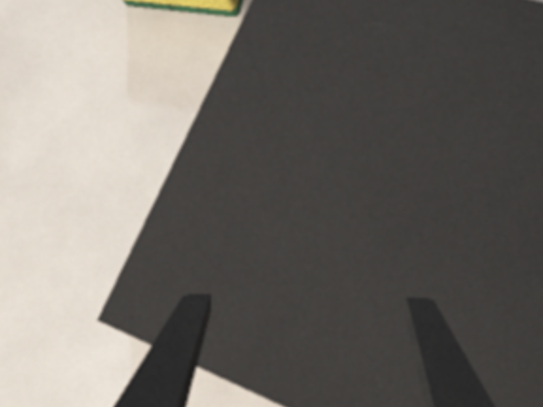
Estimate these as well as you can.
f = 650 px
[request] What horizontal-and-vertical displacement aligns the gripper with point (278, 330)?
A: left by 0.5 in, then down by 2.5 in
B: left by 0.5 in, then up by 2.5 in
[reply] A
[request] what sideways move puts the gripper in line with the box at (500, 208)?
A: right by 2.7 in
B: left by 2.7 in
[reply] A
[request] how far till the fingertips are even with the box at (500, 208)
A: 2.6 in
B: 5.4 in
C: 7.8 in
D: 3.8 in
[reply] D
